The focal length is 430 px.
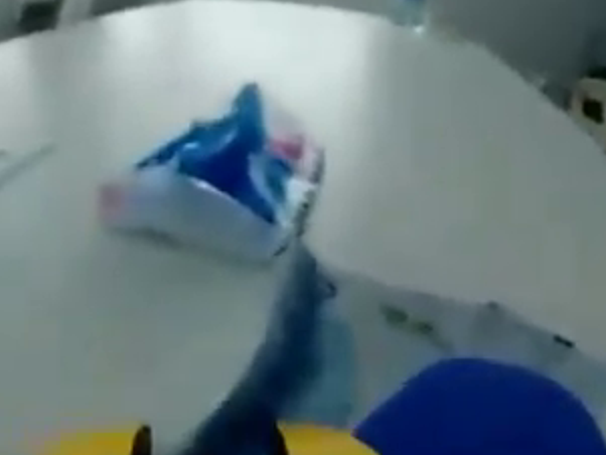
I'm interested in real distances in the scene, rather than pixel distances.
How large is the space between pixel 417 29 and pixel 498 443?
57.04 inches

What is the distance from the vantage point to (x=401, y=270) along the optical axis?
20.8 cm

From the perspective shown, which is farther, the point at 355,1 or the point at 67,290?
the point at 355,1

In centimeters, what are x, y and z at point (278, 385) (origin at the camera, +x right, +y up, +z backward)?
(-0.6, -4.8, -12.5)

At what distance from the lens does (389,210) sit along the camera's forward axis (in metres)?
0.256

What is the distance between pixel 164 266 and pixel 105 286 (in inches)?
1.14

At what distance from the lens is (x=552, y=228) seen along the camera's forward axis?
269 millimetres

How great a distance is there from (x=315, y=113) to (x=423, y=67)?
1.305ft

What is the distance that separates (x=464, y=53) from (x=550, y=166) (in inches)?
29.00

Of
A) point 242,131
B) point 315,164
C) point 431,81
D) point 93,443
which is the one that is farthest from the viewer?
point 431,81

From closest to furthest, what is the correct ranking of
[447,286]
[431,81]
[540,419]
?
[540,419] → [447,286] → [431,81]

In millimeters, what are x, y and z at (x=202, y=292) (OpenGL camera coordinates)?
(-42, -28, -177)

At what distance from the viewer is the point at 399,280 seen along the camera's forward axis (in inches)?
7.91

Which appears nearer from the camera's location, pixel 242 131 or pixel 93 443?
pixel 93 443

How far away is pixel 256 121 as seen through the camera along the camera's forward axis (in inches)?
10.76

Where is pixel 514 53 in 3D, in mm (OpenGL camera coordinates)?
(1110, 858, -1848)

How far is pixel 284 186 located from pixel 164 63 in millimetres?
377

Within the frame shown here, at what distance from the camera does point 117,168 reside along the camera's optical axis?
26.3 cm

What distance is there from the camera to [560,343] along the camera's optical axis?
16.1 centimetres

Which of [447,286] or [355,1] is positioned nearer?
[447,286]

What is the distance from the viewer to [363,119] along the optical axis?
1.287 feet

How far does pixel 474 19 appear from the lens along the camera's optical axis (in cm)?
182.1

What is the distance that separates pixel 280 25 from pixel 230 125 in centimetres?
82.2
